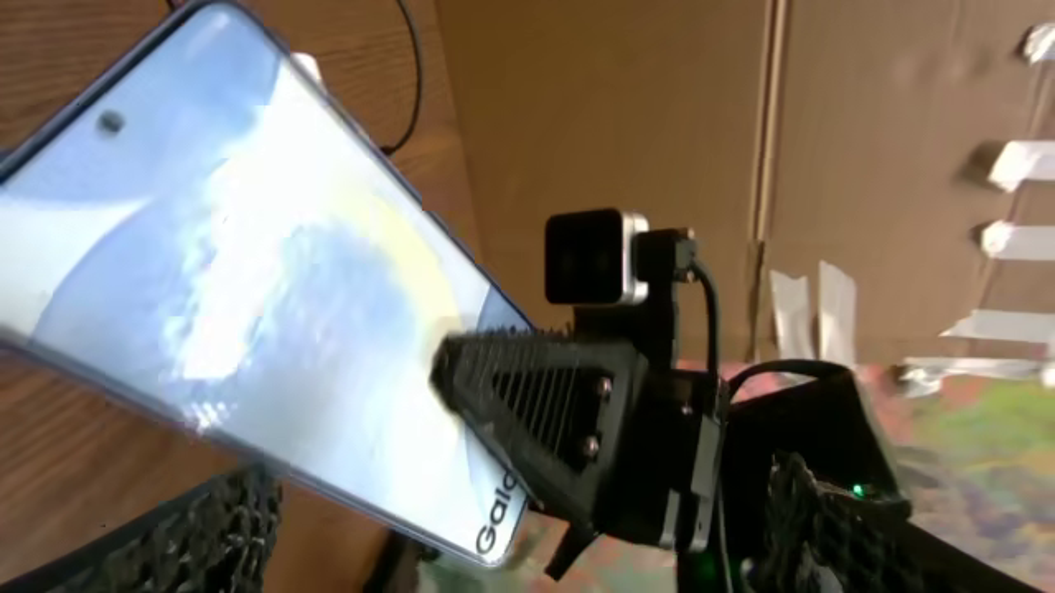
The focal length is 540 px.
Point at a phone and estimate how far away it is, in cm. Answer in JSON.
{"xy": [249, 280], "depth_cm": 11.2}
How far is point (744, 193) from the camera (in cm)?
76.1
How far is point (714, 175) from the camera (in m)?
0.758
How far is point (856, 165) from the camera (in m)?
0.710
